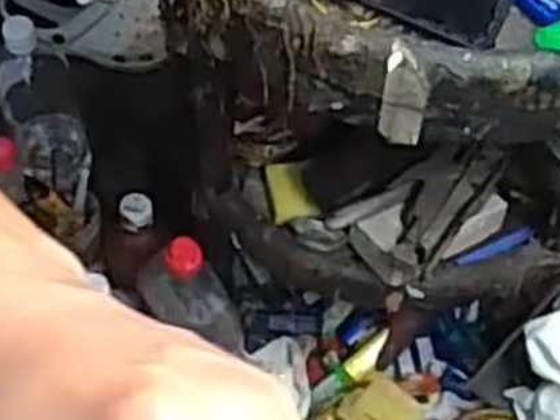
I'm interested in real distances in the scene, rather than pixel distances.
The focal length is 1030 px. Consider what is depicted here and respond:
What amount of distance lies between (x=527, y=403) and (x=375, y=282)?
0.606 feet

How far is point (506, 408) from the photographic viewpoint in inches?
35.24

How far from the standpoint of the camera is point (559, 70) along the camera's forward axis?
1.860 ft

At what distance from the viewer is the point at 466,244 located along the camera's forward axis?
0.806 metres

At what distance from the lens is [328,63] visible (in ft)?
1.913

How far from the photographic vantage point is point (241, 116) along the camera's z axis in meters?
0.851

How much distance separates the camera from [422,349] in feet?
3.264

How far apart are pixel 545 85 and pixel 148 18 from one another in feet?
2.382

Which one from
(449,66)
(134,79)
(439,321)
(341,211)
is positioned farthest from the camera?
(134,79)

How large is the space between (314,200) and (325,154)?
0.128 feet

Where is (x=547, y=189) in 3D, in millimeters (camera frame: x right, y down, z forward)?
(215, -16, 829)

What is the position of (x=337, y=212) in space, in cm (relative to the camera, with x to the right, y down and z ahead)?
(4.4, 0.2, 78.7)

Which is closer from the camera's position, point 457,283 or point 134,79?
point 457,283

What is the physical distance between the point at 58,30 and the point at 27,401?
3.283 ft

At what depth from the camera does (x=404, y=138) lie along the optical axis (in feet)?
1.994

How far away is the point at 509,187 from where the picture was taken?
2.739 ft

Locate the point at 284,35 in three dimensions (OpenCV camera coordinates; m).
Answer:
(0.002, -0.100, 0.585)

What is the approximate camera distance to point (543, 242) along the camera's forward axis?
806 mm

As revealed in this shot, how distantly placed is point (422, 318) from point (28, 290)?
0.737 metres

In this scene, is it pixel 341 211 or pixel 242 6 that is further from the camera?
pixel 341 211

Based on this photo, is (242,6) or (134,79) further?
(134,79)

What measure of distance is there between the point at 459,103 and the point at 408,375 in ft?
1.472

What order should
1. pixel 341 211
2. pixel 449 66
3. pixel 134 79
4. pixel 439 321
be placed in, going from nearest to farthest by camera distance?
1. pixel 449 66
2. pixel 341 211
3. pixel 439 321
4. pixel 134 79
